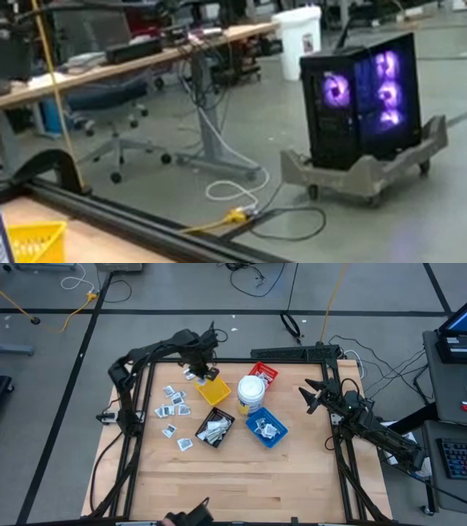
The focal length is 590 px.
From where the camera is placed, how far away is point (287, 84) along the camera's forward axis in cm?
444.7

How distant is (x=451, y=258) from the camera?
1.916 m

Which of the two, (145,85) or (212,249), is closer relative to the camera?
(212,249)

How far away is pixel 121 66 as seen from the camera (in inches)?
88.52

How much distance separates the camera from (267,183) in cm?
275.2

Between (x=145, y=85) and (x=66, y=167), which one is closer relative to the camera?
(x=66, y=167)

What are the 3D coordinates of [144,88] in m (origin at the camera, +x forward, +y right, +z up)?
(2.703, -0.421, 0.198)

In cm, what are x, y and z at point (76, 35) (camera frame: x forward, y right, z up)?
(278.1, -75.6, 45.9)

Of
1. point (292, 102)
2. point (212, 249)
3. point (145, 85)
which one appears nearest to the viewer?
point (212, 249)

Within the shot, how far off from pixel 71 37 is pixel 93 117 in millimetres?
396

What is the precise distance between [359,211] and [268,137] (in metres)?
1.093

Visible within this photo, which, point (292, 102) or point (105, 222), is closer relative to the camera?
point (105, 222)

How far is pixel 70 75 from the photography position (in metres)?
2.206

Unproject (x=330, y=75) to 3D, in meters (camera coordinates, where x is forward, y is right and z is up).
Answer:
(2.408, 0.367, 0.214)

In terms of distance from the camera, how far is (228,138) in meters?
3.459

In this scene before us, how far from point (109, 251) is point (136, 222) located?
0.042 meters

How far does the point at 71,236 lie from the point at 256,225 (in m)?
1.770

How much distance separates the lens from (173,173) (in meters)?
3.140

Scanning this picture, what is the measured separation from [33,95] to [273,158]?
4.476ft

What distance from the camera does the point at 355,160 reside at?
240.5cm

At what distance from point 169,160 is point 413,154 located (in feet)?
4.462

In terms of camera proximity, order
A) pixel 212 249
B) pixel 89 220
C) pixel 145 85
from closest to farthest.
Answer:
pixel 212 249, pixel 89 220, pixel 145 85

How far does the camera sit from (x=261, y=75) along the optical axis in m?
4.627
